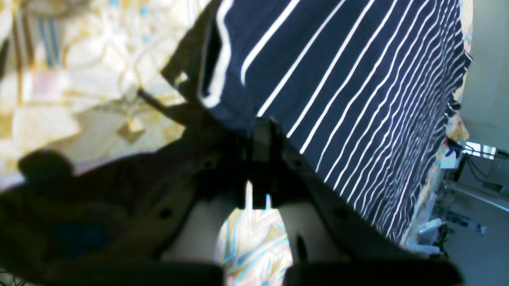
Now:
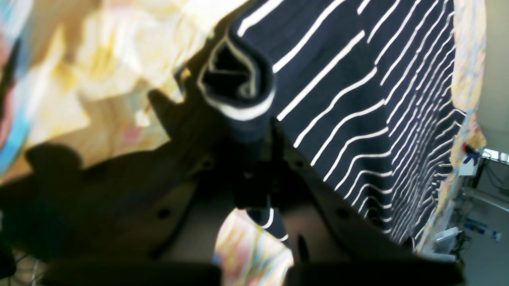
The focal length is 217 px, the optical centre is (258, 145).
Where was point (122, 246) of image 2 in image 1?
on the gripper
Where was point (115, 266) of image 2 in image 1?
on the gripper
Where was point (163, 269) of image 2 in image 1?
on the gripper
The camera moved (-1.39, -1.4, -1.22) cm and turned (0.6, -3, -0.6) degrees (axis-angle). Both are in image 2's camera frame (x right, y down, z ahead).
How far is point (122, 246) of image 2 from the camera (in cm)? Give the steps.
Same point in image 1: it moves with the camera, so can't triangulate
Depth by eye ≈ 5.3 cm
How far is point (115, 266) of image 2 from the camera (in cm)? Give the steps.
Same point in image 1: it moves with the camera, so can't triangulate
Depth by eye ≈ 4.0 cm
